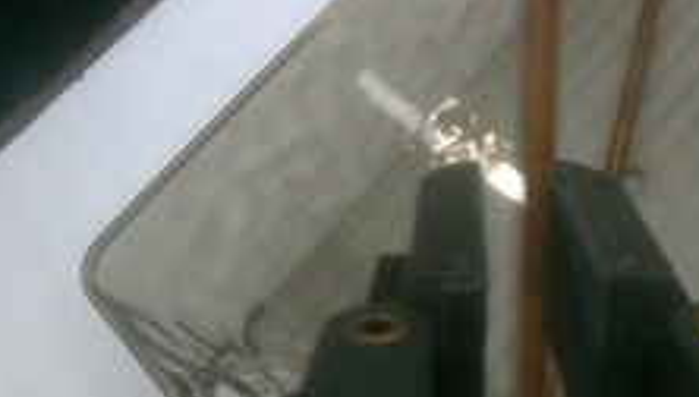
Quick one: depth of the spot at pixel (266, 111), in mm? The camera is 203 mm from the spot at pixel (266, 111).
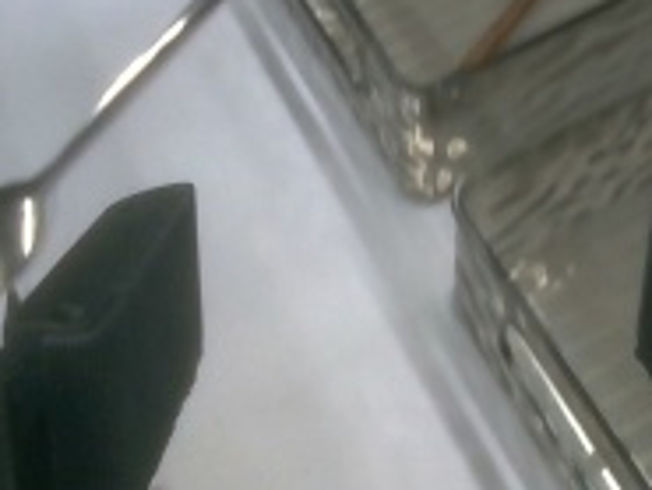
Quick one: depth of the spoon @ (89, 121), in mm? The camera is 325 mm from the spoon @ (89, 121).
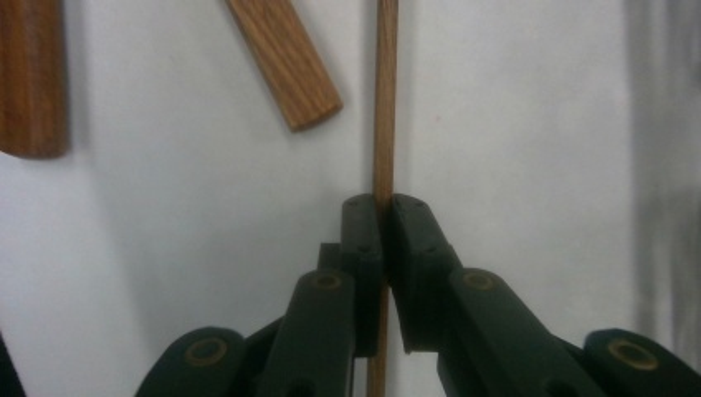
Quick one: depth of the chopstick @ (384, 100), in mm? The camera is 107 mm from the chopstick @ (384, 100).
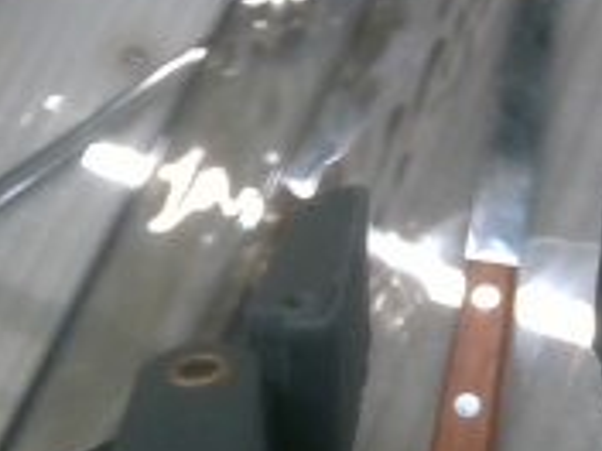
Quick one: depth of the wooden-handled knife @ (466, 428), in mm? The camera is 182 mm from the wooden-handled knife @ (466, 428).
